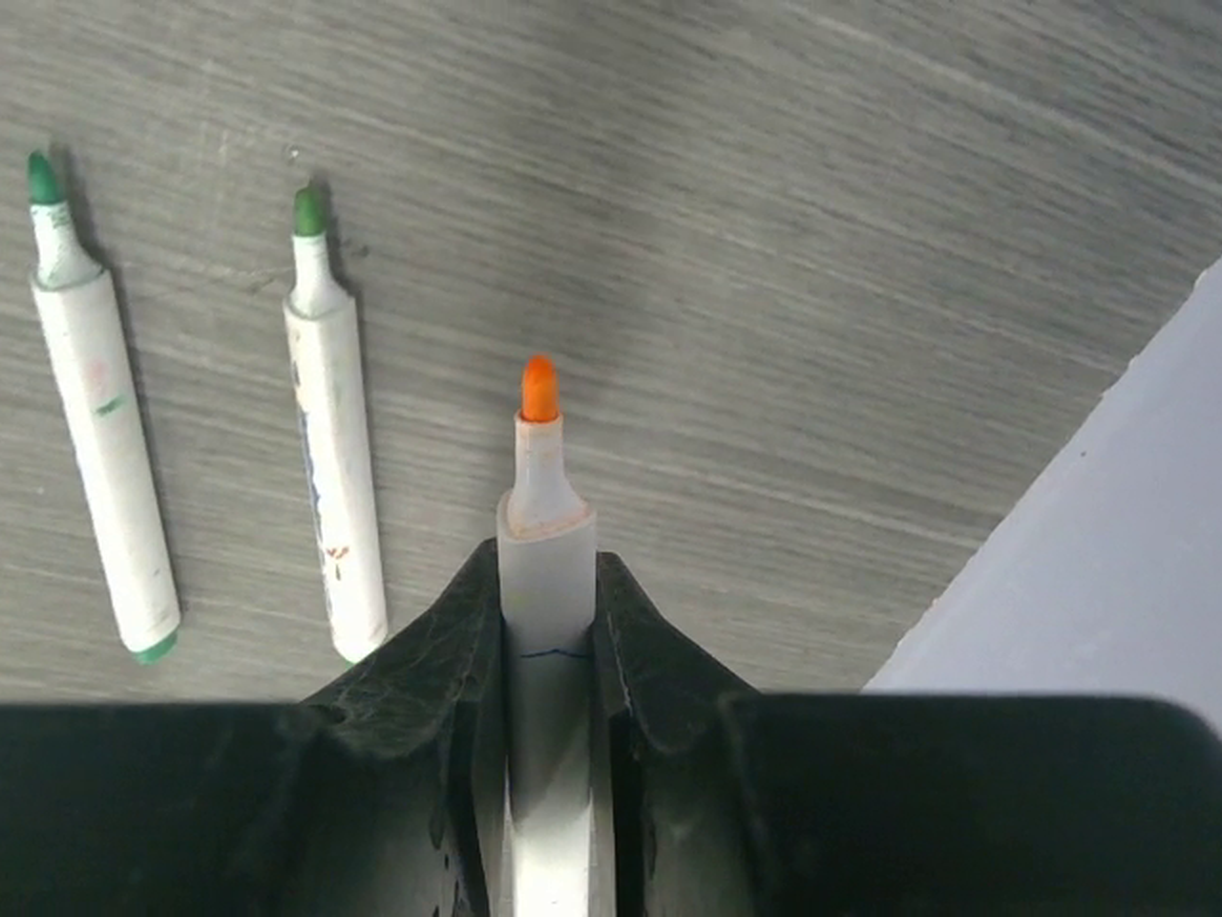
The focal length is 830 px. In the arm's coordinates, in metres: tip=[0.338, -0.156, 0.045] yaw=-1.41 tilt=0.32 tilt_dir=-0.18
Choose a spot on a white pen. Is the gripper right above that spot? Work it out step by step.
White pen: pixel (71, 285)
Where the gripper would land: (548, 568)
Gap right in the image ~ -0.078 m
Gap up in the image ~ 0.047 m
Image right, in the arm's axes = (cos(yaw), sin(yaw)) = (cos(-1.41), sin(-1.41)) = (0.160, -0.987)
Image up, in the arm's axes = (-sin(yaw), cos(yaw)) = (0.987, 0.160)
Move = gap right * image right + gap up * image up = -0.078 * (0.160, -0.987) + 0.047 * (0.987, 0.160) = (0.034, 0.085) m
Target = tip + move = (0.338, -0.156) + (0.034, 0.085) = (0.372, -0.071) m
Distance to move = sqrt(0.034**2 + 0.085**2) = 0.092 m
Lined up (within 0.02 m)? 0.092 >= 0.02, so no
